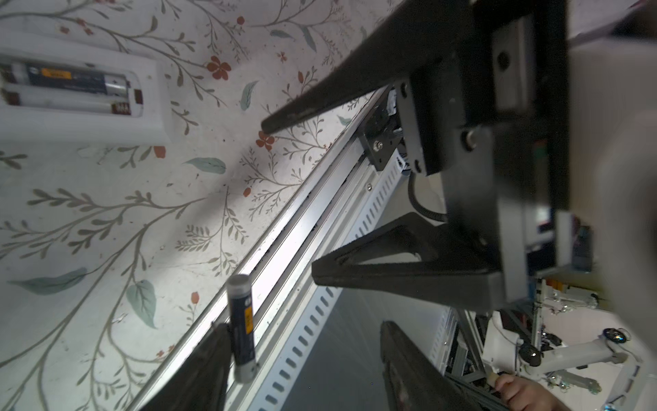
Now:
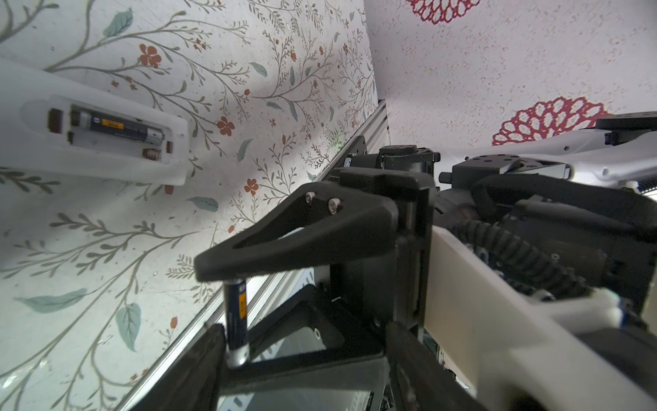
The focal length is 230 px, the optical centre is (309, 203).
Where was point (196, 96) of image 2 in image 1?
[173, 34]
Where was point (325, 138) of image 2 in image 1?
hidden
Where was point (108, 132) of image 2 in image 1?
[55, 85]
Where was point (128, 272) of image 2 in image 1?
[131, 248]
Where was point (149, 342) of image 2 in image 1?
[170, 318]
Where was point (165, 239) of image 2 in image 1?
[166, 209]
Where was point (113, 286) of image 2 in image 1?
[116, 264]
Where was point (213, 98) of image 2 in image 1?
[196, 34]
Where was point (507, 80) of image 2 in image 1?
out of view
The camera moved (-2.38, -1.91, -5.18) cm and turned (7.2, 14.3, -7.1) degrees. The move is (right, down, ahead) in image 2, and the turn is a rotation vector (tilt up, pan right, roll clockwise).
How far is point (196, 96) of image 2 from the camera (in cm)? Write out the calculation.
Same point in image 1: (173, 34)
Lens distortion: small, but non-square pixels can throw off triangulation
Estimated depth: about 20.3 cm
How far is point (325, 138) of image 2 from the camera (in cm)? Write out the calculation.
Same point in image 1: hidden, so can't triangulate
Estimated depth: about 38.6 cm
